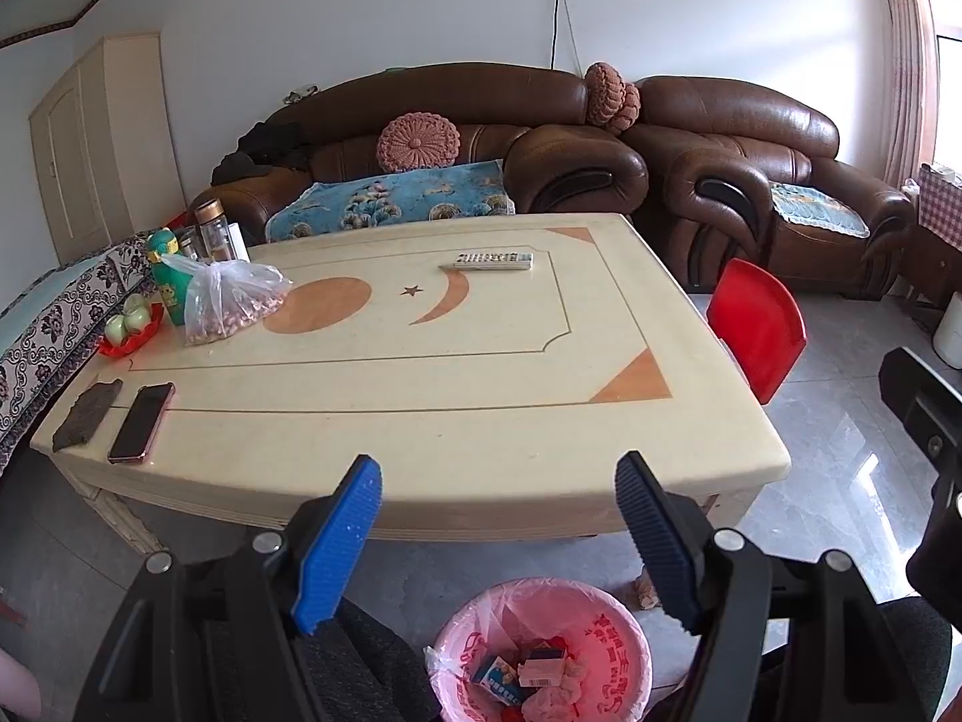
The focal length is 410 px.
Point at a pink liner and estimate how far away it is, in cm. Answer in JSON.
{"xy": [612, 653], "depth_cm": 45.0}
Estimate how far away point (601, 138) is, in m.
1.32
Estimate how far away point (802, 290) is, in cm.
150.4
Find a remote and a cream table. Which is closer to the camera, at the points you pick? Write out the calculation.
Remote: at (491, 260), depth: about 73.1 cm
Cream table: at (434, 503), depth: about 36.7 cm
Depths: 36.7 < 73.1
Closer to the camera: cream table
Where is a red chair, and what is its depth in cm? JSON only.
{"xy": [759, 329], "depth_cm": 63.6}
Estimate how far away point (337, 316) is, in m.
0.64
